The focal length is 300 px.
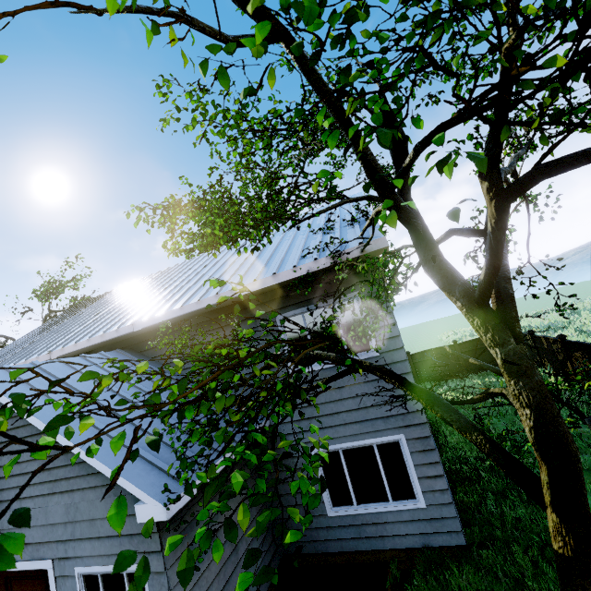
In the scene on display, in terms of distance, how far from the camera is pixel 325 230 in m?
7.96

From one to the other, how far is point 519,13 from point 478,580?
24.0 feet

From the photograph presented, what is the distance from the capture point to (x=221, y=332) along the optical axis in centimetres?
727

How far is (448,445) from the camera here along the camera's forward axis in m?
9.62

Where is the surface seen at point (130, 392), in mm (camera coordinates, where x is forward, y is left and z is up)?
(5930, 3308, -1955)

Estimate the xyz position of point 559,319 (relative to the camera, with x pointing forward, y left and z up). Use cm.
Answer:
(2616, -2334, -208)

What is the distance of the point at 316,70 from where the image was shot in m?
2.18

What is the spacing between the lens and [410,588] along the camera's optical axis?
5.36 m

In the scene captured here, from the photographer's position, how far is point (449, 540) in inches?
220

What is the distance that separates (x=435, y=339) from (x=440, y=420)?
1143 inches

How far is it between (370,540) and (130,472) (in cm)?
498

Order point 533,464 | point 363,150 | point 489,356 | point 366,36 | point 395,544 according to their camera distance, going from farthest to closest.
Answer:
point 489,356, point 395,544, point 533,464, point 363,150, point 366,36

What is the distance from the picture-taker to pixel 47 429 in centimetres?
88

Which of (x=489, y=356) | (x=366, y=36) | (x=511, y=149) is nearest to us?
(x=366, y=36)

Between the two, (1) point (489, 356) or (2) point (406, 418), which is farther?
(1) point (489, 356)

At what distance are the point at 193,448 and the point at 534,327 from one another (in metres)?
29.9

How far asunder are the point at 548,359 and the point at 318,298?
12.8 meters

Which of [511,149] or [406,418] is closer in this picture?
[511,149]

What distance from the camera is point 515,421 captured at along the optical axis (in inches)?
397

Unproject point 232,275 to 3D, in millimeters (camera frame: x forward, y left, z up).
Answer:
(7539, 1614, 507)

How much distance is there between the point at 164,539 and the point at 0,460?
136 inches

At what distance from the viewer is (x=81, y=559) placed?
4.41 metres
